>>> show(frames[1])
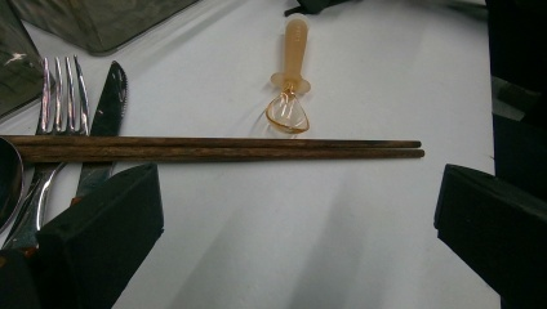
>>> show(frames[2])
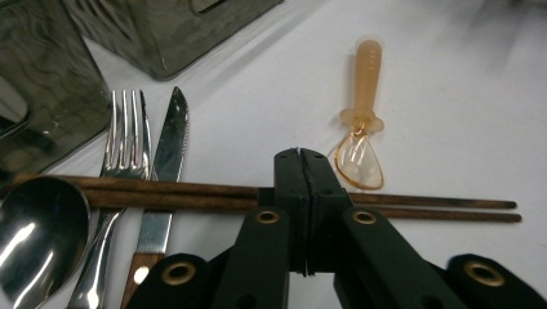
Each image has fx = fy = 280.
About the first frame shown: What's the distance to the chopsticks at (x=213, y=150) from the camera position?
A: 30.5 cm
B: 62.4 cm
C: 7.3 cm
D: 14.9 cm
D
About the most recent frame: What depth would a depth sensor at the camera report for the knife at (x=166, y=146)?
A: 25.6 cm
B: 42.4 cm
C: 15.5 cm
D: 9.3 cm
C
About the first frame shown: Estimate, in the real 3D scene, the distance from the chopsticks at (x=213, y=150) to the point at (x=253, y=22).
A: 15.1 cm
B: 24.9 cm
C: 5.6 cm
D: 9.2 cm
A
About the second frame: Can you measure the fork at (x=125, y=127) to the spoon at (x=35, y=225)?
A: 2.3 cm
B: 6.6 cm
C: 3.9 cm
B
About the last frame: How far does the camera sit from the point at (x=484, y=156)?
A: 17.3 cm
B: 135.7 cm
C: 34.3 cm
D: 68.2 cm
A
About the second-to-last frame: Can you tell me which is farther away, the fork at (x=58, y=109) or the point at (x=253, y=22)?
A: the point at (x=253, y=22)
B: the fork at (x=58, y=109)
A
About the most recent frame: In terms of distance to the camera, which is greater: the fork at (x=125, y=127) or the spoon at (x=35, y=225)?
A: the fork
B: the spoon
A
